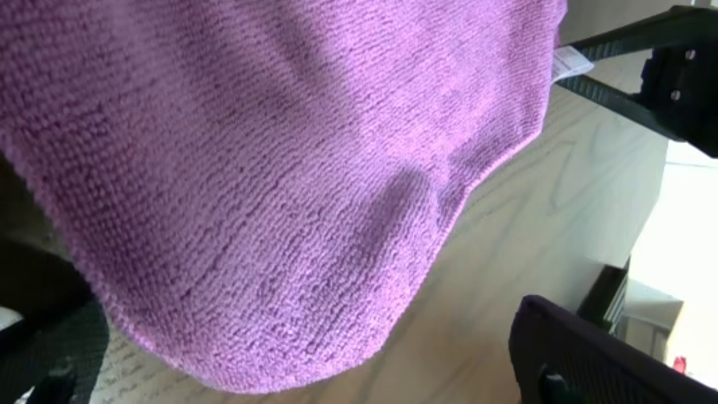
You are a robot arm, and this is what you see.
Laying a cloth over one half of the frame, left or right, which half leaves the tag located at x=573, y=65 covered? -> Right.
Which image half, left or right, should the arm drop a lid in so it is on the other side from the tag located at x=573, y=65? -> Left.
